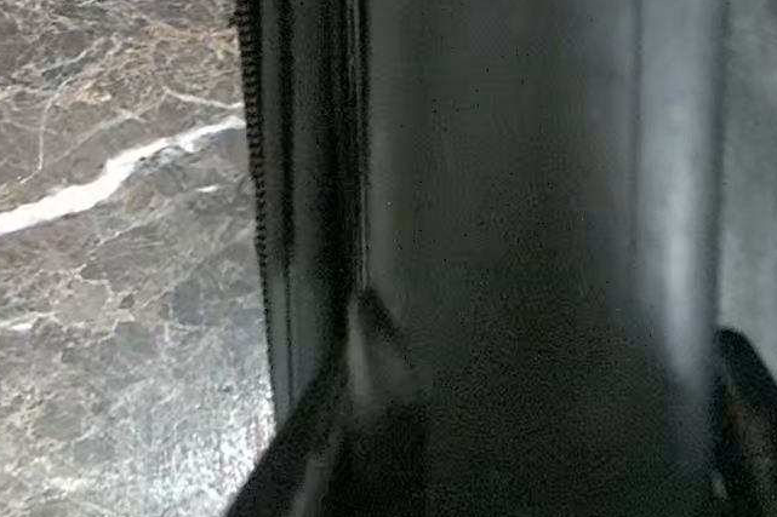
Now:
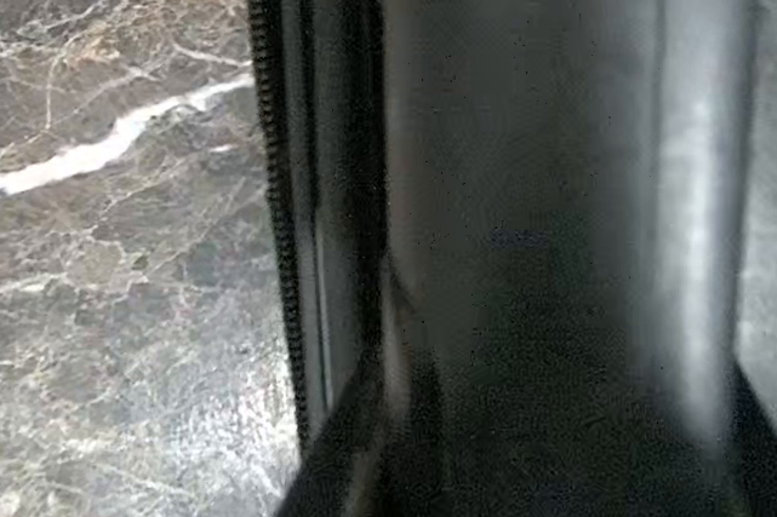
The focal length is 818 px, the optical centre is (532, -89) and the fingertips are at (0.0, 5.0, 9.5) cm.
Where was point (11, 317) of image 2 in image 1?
out of view
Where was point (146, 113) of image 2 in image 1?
[135, 154]
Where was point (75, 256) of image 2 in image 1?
[64, 294]
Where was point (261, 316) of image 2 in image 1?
[244, 354]
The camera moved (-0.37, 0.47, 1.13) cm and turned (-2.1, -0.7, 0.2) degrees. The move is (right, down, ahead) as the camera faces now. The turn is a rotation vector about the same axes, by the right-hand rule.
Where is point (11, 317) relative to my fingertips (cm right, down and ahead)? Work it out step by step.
In image 1: out of view, so can't triangulate
Depth ≈ 23.4 cm
Right of the camera ≈ -14.9 cm
Down from the camera ≈ 11.0 cm
Offset = (right, down, depth) − fingertips = (-14.9, 11.0, 23.4) − (0.0, 5.0, 9.5) = (-14.9, 6.0, 13.9) cm
Between the fingers? no
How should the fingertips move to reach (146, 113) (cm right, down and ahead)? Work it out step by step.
In image 1: (135, 154)
Lens distortion: small
With the camera's turn undone = (135, 154) rotated by (2.1, 0.7, -0.2) degrees = (152, 122)
Shift in y = 122 − 113 = 9 px, too small to triangulate
Depth ≈ 23.6 cm
Right of the camera ≈ -11.2 cm
Down from the camera ≈ 5.5 cm
Offset = (right, down, depth) − fingertips = (-11.2, 5.5, 23.6) − (0.0, 5.0, 9.5) = (-11.2, 0.5, 14.1) cm
Between the fingers? no
